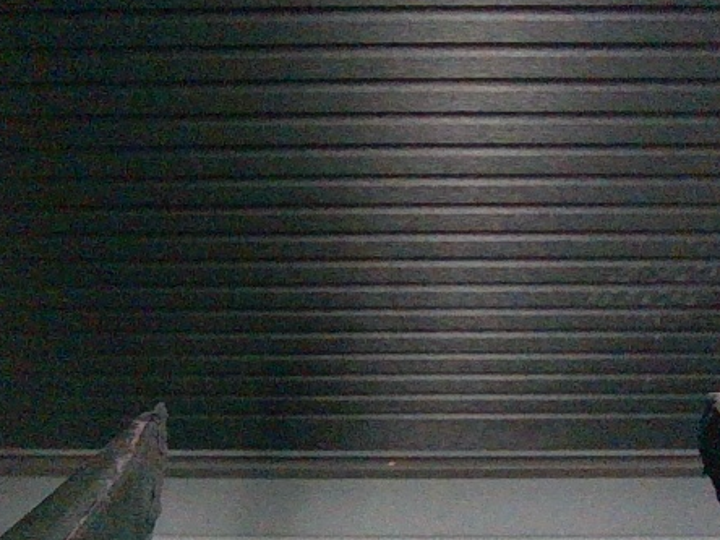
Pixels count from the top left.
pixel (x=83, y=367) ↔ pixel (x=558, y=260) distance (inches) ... 15.5
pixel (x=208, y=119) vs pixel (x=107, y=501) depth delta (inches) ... 14.4
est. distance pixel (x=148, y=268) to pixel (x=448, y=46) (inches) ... 10.7
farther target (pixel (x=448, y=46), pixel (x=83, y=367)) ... pixel (x=83, y=367)
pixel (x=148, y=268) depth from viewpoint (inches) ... 19.7
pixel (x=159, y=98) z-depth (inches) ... 17.2
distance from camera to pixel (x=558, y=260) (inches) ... 19.7
